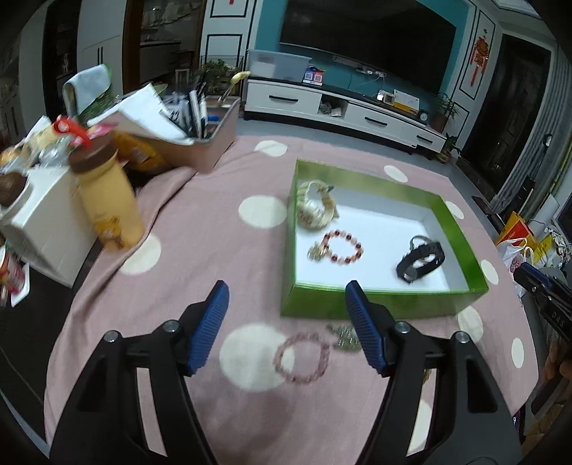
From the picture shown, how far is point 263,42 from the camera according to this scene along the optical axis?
1408 mm

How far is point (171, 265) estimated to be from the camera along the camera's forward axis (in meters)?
0.23

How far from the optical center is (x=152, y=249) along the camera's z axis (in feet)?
0.79

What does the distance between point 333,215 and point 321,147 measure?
0.25m

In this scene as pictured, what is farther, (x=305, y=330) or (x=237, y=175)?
(x=237, y=175)

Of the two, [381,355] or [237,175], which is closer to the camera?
[381,355]

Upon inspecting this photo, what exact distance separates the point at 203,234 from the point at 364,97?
6.662 ft

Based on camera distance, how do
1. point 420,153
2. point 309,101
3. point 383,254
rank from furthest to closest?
point 420,153
point 309,101
point 383,254

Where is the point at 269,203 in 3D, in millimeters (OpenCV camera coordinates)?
(-26, -36, 340)

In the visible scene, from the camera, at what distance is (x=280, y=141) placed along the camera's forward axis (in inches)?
19.29

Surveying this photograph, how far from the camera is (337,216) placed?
12.79 inches

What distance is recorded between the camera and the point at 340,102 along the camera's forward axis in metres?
1.66

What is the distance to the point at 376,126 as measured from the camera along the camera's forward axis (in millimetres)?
1709

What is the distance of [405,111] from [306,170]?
213.8cm

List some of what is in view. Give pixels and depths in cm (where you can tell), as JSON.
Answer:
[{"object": "box", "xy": [325, 303], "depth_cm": 18.8}, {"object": "pink bracelet", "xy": [301, 358]}]

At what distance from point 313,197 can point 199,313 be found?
0.29 meters

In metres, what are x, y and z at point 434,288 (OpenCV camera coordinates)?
(0.227, 0.095, 0.271)

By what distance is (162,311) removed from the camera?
0.634ft
